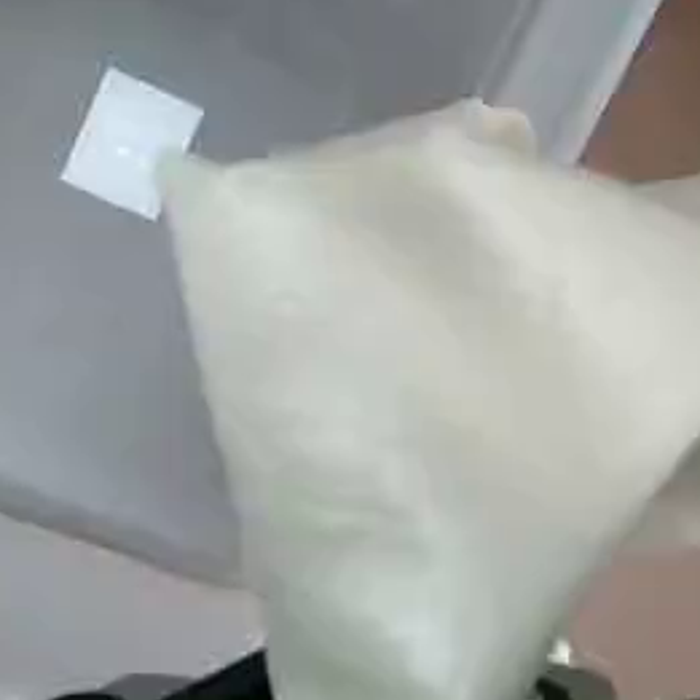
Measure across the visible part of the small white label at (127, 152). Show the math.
True size: about 4.4 cm
Opposite edges: (107, 199), (156, 88)
Apparent size = sqrt((156 - 107)^2 + (199 - 88)^2) = 121 px
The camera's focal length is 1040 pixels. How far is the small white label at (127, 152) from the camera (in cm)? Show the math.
Distance = focal length * true size / apparent size = 1040 * 4.4 / 121 = 37.8 cm
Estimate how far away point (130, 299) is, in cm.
39.0
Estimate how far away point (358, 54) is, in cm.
38.0
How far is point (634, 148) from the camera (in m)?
0.40
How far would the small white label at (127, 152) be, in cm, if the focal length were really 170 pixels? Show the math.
Distance = focal length * true size / apparent size = 170 * 4.4 / 121 = 6.2 cm
